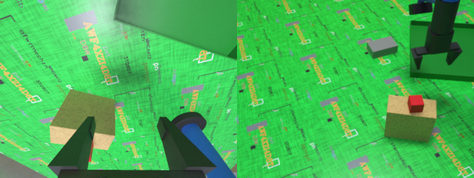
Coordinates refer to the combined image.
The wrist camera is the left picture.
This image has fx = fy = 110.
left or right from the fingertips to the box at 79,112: Left
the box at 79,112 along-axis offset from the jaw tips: 5.9 centimetres
